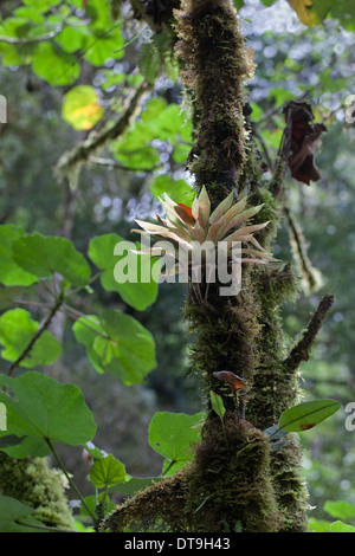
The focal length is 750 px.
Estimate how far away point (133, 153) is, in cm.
292.8
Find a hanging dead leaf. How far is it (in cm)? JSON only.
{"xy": [302, 141], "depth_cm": 163.2}
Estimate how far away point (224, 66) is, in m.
1.371
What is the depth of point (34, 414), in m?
1.389
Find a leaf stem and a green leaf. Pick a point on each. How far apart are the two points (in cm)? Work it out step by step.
Leaf stem: at (70, 479), depth ≈ 146.6 cm
Green leaf: at (117, 346), depth ≈ 201.5 cm
Gap in the image plane ≈ 21.9 cm
Depth gap = 201.5 - 146.6 = 54.9 cm
Distance = √(gap in the image plane² + depth gap²) = √(21.9² + 54.9²) = 59.1 cm
